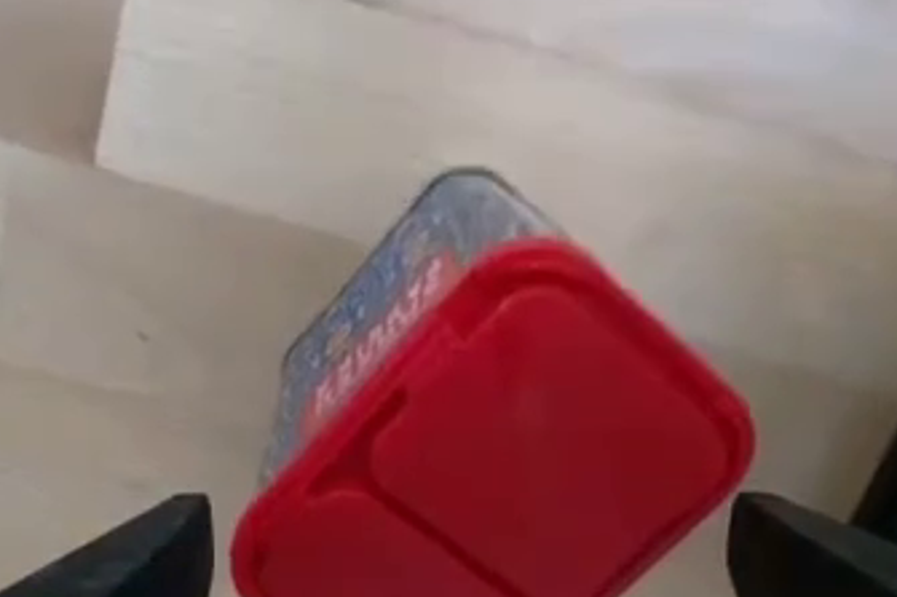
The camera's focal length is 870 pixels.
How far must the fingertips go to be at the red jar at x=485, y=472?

0.8 centimetres

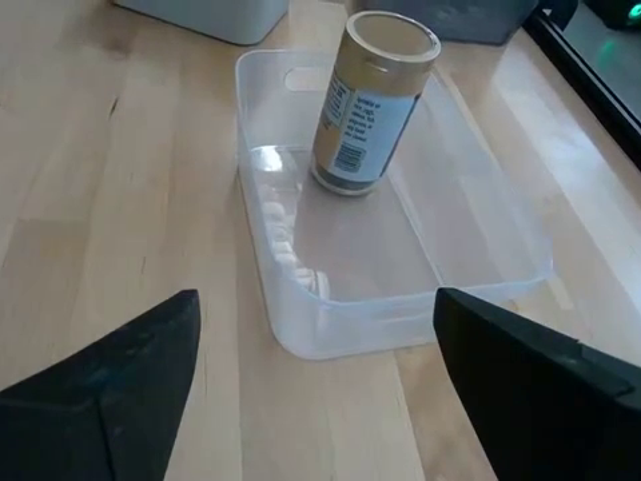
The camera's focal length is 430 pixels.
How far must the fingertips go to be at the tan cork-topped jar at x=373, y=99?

18.8 centimetres

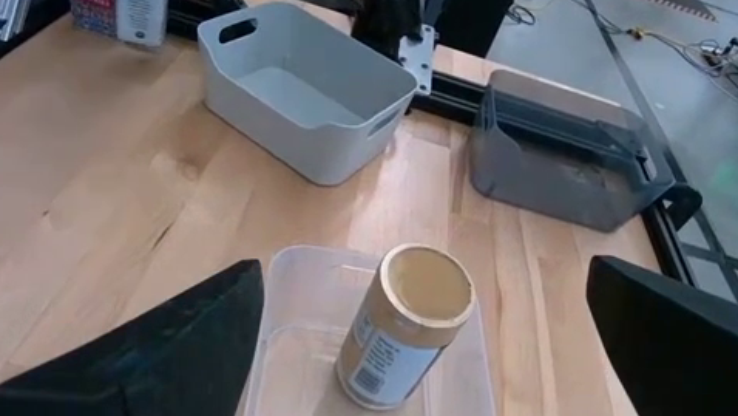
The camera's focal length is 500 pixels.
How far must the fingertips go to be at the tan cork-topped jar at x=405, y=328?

17.1 centimetres

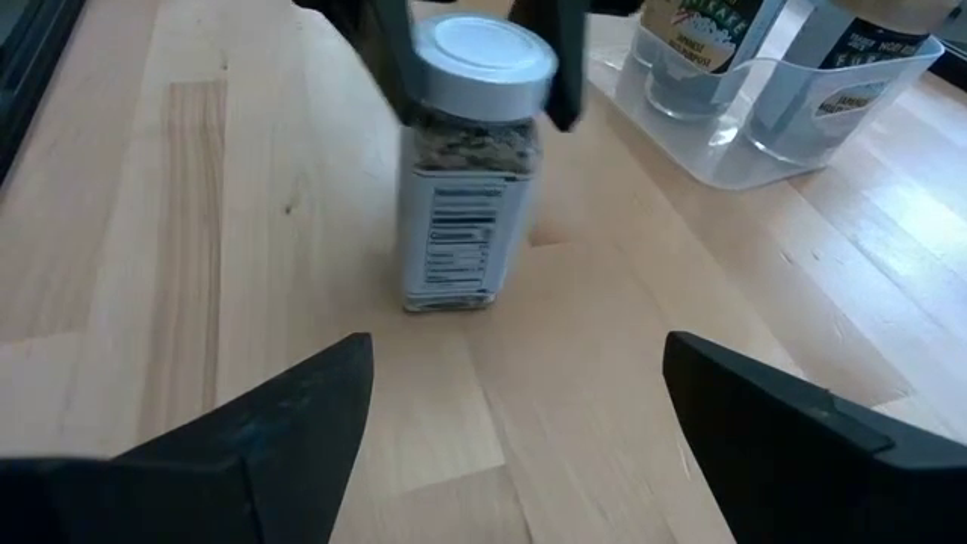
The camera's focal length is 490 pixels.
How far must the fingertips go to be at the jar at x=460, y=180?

7.7 centimetres

